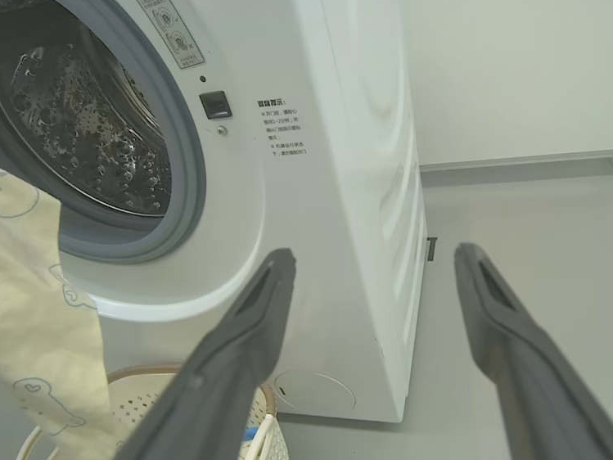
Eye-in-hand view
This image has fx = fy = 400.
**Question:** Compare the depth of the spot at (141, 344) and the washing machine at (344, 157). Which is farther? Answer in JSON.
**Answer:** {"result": "spot at (141, 344)"}

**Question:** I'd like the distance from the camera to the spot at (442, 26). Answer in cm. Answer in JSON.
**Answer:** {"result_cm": 77.8}

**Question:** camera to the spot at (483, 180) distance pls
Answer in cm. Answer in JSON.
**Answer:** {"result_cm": 99.3}

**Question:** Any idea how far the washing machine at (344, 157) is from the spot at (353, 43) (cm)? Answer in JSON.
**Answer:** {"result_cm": 10.9}

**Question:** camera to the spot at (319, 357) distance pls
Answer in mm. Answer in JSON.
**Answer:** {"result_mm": 487}

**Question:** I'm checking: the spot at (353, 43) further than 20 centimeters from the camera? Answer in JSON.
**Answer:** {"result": true}

